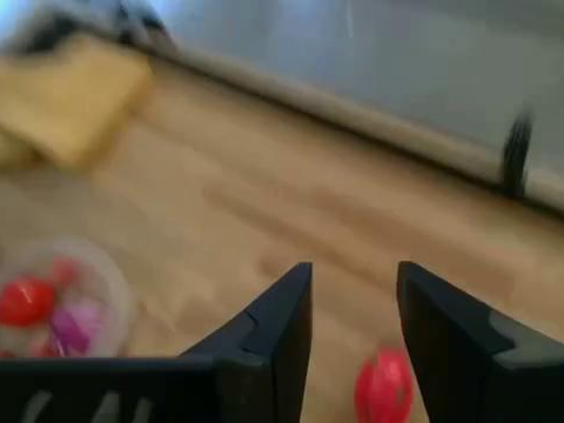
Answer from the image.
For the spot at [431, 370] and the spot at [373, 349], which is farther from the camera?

The spot at [373, 349].

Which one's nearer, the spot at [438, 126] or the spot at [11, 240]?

The spot at [438, 126].

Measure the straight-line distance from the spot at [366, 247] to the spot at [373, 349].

~0.098 m.

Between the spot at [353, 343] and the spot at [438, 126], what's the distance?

~0.253 m.

